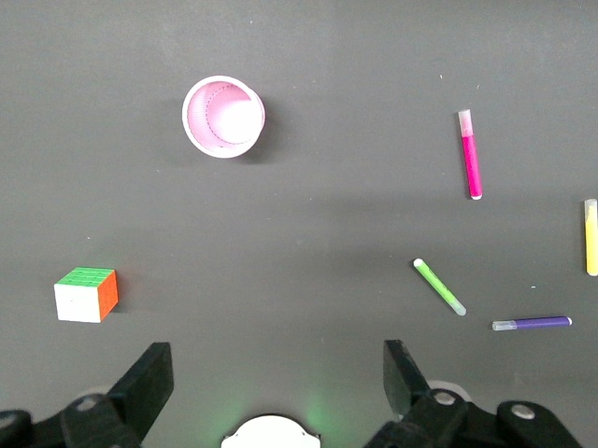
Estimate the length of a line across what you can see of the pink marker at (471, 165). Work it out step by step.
True span ≈ 13.1 cm
Endpoints: (464, 110), (476, 198)
Span in the image = √((476 - 464)² + (198 - 110)²) = 89 px
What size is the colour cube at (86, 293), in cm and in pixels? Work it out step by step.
True span ≈ 8.5 cm
Endpoints: (86, 267), (86, 322)
Span in the image = 322 - 267 = 55 px
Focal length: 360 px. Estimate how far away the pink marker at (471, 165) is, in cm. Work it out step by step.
Depth = focal length · true span / span in the image = 360 · 13.1 / 89 = 53.0 cm
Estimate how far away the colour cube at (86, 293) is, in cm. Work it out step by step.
Depth = focal length · true span / span in the image = 360 · 8.5 / 55 = 55.6 cm
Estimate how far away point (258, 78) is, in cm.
48.7
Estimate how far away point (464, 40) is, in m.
0.48
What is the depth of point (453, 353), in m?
0.64
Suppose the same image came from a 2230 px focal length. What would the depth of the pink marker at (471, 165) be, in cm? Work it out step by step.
Depth = focal length · true span / span in the image = 2230 · 13.1 / 89 = 328.2 cm
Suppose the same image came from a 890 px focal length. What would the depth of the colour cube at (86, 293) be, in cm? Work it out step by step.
Depth = focal length · true span / span in the image = 890 · 8.5 / 55 = 137.5 cm
